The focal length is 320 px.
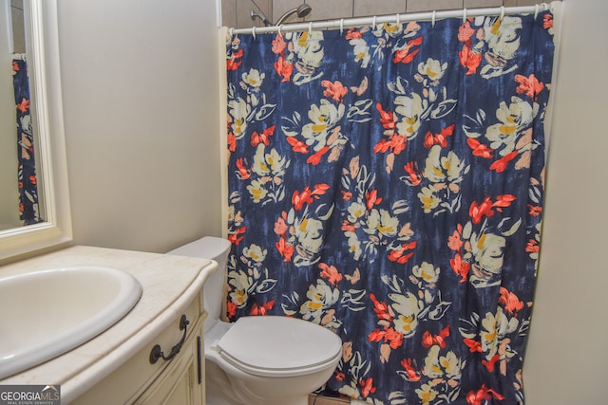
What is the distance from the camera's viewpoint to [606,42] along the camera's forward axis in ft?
3.17

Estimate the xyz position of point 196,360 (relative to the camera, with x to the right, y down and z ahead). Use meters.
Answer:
(-0.28, 0.41, 0.81)

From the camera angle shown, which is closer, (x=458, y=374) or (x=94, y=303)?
(x=94, y=303)

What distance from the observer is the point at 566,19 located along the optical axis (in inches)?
49.2

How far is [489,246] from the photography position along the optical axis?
1408mm

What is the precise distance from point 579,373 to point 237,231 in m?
1.46

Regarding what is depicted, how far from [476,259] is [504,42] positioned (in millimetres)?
940

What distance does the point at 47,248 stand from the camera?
0.84 meters

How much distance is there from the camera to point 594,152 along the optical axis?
40.0 inches

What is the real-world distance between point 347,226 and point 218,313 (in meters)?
0.73

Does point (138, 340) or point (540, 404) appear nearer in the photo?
point (138, 340)

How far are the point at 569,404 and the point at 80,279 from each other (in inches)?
59.2

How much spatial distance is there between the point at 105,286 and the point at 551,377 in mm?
1533

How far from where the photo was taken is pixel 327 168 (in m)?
1.53

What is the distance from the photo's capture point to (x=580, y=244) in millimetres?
1059

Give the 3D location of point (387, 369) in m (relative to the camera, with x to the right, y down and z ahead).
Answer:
(0.41, 0.82, 1.55)

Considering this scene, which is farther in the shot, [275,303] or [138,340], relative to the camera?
[275,303]

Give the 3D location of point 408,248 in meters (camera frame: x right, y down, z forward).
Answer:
(0.49, 0.22, 1.49)

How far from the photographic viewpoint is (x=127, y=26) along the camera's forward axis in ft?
3.49

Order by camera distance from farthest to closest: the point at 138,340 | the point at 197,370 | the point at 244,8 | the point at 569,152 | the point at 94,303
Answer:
the point at 244,8, the point at 569,152, the point at 197,370, the point at 94,303, the point at 138,340

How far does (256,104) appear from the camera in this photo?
5.26ft

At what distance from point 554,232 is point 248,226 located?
4.49 feet

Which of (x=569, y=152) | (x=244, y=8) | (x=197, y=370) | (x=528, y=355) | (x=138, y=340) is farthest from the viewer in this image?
(x=244, y=8)
